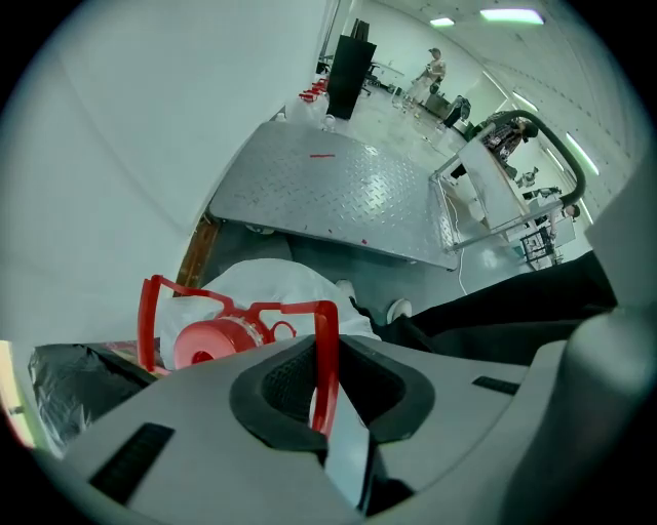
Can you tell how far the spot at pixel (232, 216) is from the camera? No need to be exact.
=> Around 0.45 metres.
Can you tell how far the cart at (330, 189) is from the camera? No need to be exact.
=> Around 0.56 metres.
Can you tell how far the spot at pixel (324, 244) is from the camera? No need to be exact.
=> Around 0.68 metres.
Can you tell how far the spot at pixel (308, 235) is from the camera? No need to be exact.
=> Around 0.51 metres.
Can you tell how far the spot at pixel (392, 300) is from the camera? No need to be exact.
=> Around 0.69 metres.
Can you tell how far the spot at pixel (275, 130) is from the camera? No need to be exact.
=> Around 0.61 metres.
